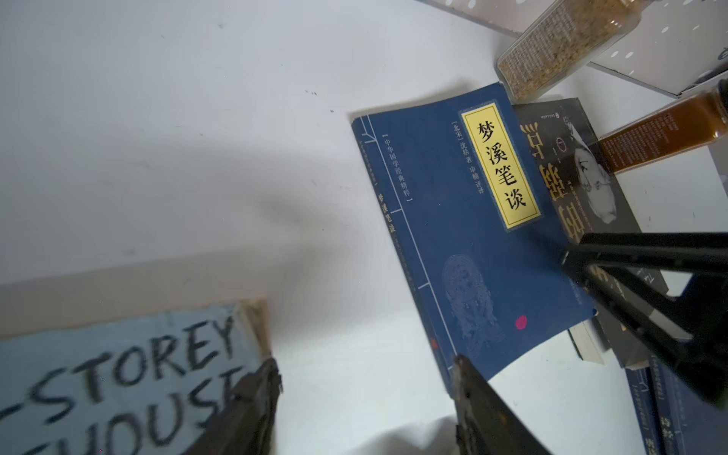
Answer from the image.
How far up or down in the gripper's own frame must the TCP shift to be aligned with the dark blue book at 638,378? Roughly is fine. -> 0.13 meters down
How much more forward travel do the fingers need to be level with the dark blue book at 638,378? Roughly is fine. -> 0.08 meters
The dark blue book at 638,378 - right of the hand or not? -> Yes
